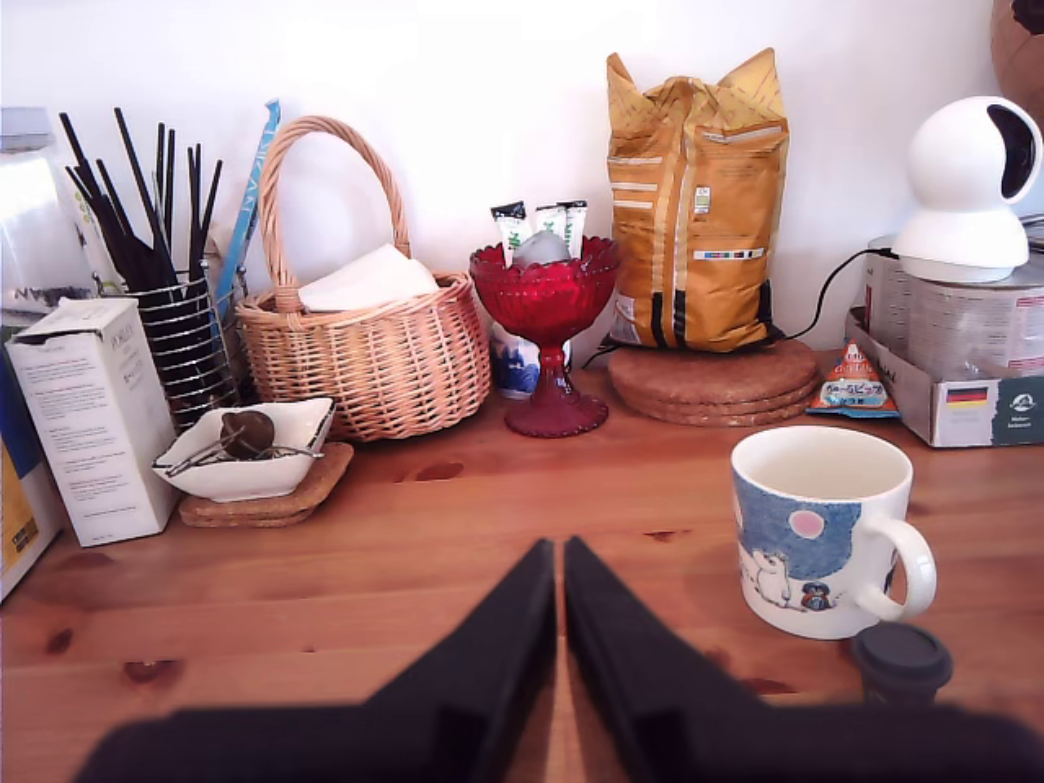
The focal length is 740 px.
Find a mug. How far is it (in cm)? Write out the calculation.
Pixel: (800, 571)
Edge pixels: (824, 428), (844, 636)
Apparent span = sqrt((844 - 824)^2 + (636 - 428)^2) = 209 px
Real span: about 10.6 cm
Depth = focal length * real span / apparent span = 740 * 10.6 / 209 = 37.5 cm
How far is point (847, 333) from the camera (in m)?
0.702
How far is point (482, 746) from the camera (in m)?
0.072
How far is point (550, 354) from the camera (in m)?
0.629
